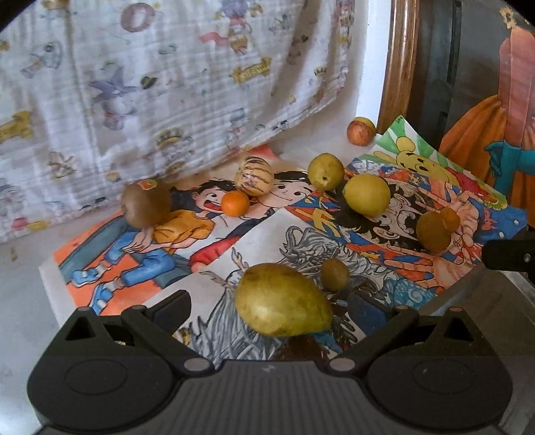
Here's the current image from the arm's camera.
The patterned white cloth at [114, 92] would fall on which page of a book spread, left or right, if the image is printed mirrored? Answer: Right
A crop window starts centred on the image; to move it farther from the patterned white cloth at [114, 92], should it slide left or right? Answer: Right
